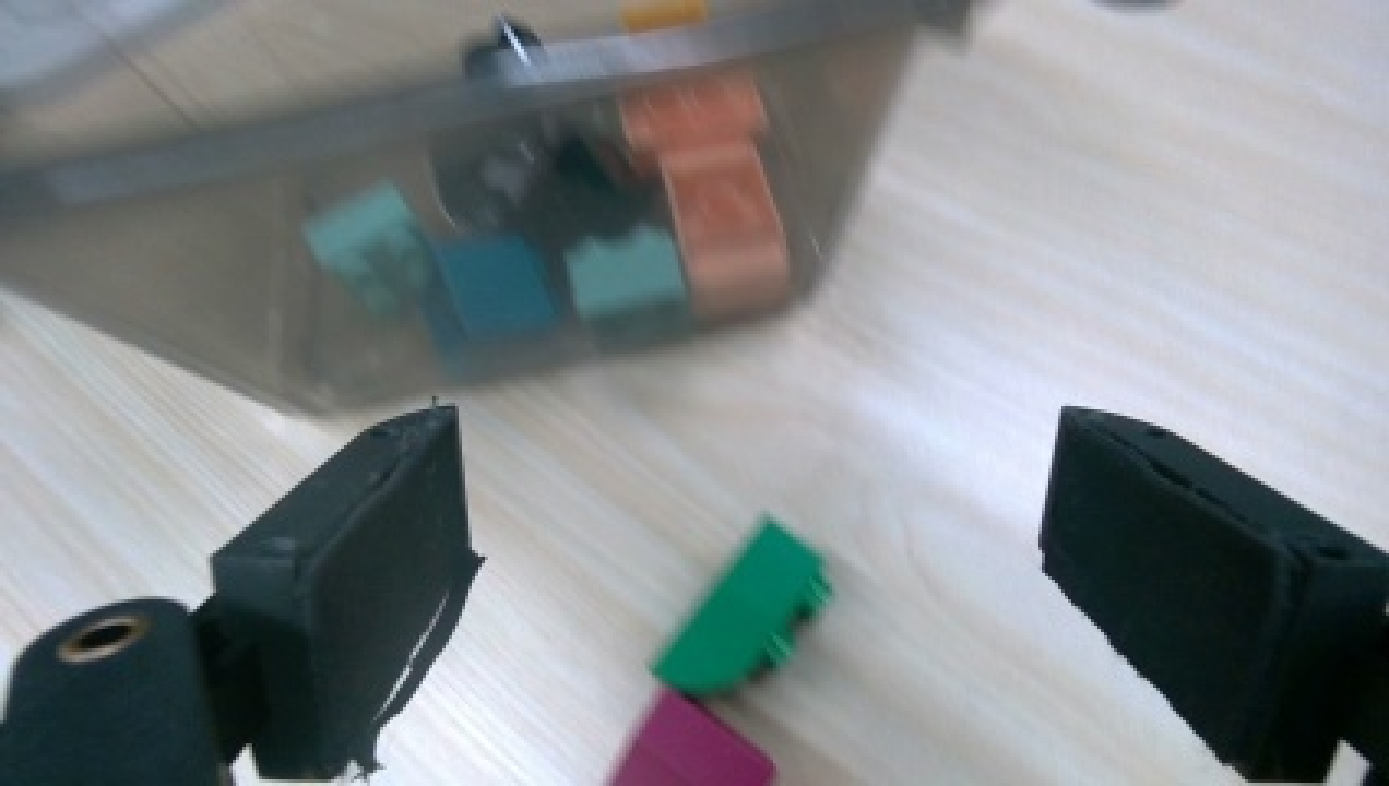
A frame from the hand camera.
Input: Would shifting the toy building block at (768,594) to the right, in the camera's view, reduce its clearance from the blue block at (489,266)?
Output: No
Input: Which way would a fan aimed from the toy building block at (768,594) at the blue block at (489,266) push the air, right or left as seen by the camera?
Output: Left
